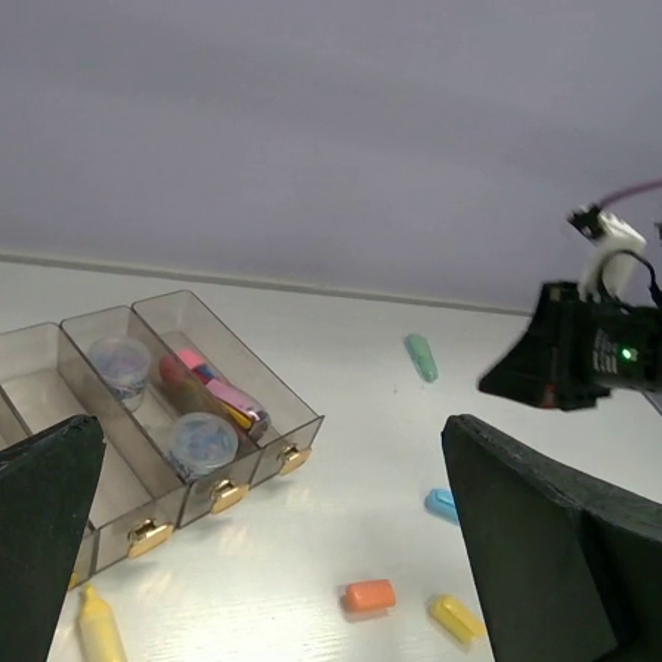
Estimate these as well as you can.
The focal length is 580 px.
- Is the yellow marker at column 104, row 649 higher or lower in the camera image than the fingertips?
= lower
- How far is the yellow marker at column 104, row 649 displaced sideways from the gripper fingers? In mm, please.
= 125 left
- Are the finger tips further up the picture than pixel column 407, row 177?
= no
